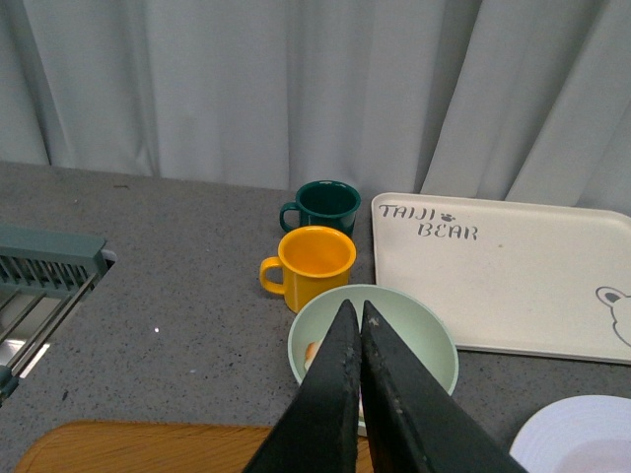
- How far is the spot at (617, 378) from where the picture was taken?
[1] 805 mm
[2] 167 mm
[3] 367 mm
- 3
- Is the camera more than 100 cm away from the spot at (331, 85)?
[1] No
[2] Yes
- 1
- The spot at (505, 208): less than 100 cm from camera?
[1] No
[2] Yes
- 2
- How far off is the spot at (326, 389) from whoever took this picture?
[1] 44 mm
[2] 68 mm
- 2
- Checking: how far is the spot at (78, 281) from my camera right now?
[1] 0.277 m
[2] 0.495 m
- 2
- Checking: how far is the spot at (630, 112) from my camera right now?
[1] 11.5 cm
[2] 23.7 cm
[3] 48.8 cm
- 3
